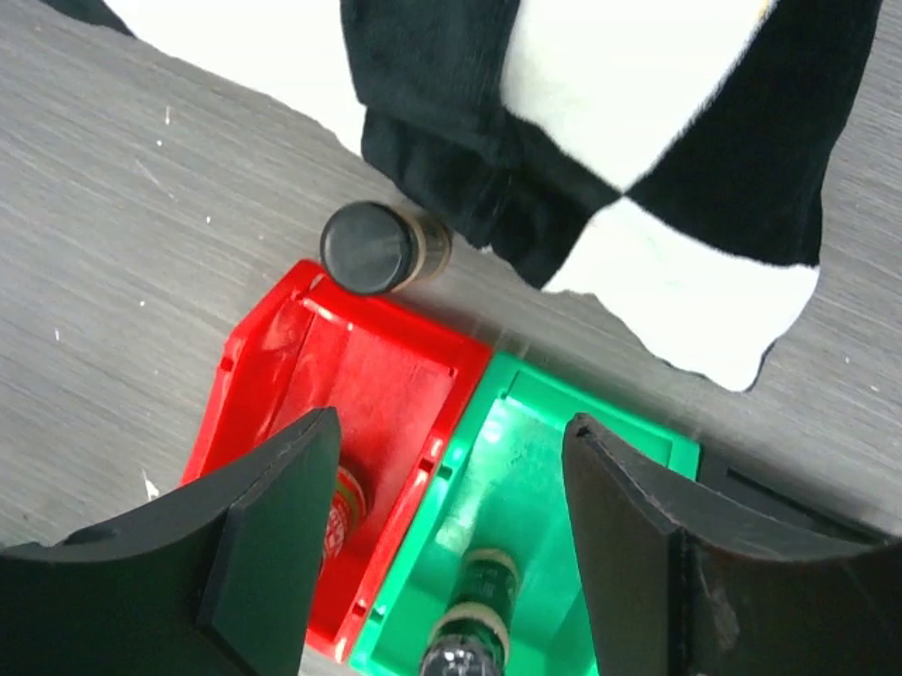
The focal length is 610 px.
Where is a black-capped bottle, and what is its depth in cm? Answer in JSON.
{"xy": [384, 242], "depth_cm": 25.5}
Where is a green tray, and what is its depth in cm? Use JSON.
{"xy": [492, 506], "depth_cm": 37.6}
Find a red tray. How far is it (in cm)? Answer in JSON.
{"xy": [330, 348], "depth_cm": 37.7}
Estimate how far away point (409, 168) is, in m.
0.274
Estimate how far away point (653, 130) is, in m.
0.206
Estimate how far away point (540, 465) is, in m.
0.367
